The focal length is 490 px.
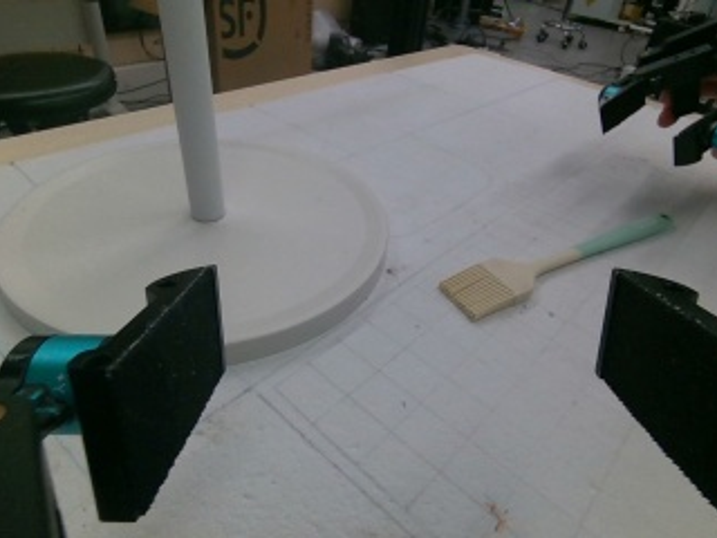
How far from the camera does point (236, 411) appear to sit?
0.625 feet

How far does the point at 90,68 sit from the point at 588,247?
113.1 cm

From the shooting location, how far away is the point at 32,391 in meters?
0.07

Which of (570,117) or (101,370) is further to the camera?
(570,117)

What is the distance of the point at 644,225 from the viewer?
1.082 feet

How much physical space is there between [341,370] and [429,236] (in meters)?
0.12

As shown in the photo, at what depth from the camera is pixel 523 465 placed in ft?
0.60

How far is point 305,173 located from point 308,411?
18.4 centimetres

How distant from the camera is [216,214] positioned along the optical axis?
10.70 inches

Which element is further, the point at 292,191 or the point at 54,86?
the point at 54,86

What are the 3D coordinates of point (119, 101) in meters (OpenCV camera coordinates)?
(-0.998, -0.698, 2.035)

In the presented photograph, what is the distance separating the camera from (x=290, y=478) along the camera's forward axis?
171mm

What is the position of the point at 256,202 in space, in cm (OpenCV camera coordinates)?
(-6.2, -4.0, 29.5)

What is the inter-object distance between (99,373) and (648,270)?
0.32m

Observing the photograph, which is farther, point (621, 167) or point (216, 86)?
point (216, 86)

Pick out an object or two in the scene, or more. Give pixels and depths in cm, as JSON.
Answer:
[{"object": "brush", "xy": [547, 267], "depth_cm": 28.7}]

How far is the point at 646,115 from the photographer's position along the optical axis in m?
0.55

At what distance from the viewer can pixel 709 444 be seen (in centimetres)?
7.1
